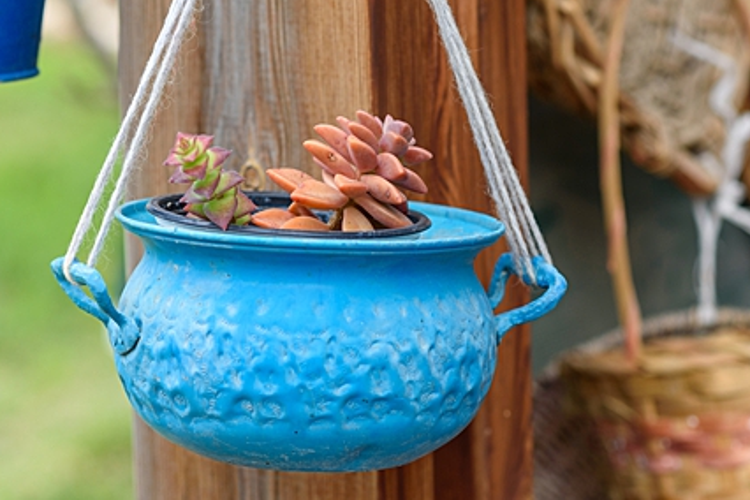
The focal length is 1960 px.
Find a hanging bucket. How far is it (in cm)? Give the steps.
Location: (308, 338)
Opposite edges: (111, 338), (558, 300)
Apparent size = sqrt((558 - 111)^2 + (338 - 300)^2) = 449 px
Real size ≈ 16.5 cm
Depth = focal length * real size / apparent size = 1960 * 16.5 / 449 = 72.0 cm
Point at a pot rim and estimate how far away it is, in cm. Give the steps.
Location: (428, 240)
Opposite edges: (115, 215), (502, 233)
Apparent size = sqrt((502 - 115)^2 + (233 - 215)^2) = 387 px
Real size ≈ 14.5 cm
Depth = focal length * real size / apparent size = 1960 * 14.5 / 387 = 73.4 cm
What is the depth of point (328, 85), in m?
0.86
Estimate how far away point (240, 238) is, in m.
0.70
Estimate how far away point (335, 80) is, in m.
0.86
